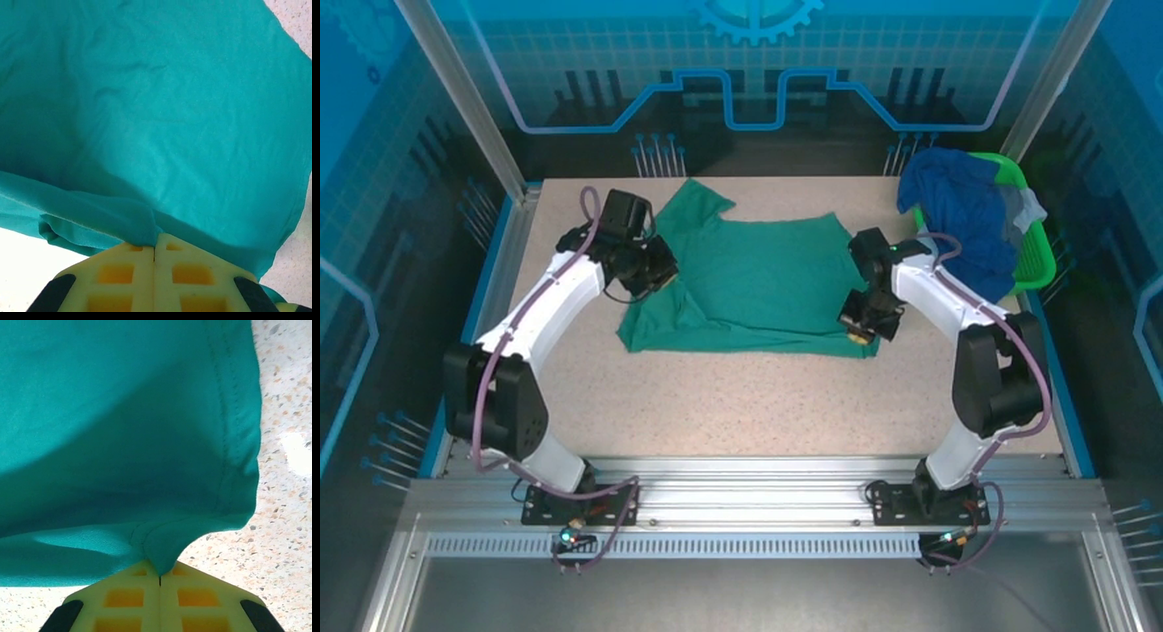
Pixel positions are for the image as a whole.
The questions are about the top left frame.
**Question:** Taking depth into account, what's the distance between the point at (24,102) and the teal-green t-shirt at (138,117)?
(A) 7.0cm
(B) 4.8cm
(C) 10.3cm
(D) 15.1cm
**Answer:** C

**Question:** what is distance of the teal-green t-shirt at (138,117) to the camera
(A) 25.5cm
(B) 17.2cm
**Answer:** A

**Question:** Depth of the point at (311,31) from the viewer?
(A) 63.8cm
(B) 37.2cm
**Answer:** B

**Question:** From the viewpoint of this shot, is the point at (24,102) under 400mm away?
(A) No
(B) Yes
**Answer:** B

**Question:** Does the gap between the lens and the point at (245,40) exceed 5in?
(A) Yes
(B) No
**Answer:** A

